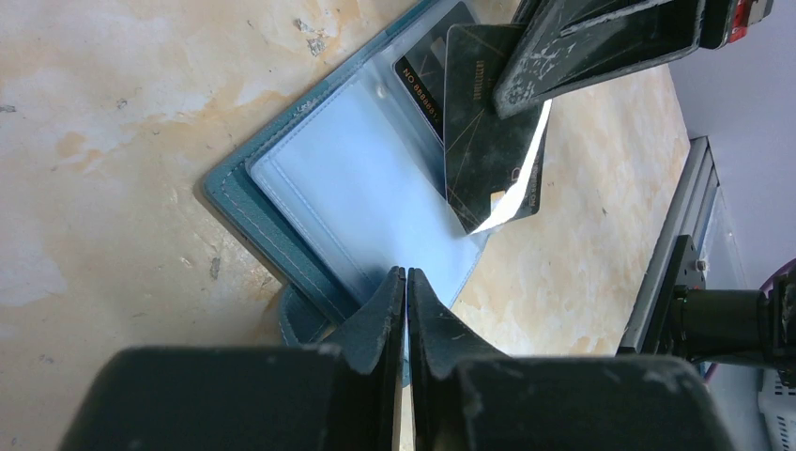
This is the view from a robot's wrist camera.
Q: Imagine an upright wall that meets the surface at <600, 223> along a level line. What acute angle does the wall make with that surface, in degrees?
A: 90 deg.
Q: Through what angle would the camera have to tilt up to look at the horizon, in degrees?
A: 49 deg.
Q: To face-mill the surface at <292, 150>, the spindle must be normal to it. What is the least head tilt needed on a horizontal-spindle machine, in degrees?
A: 89 deg.
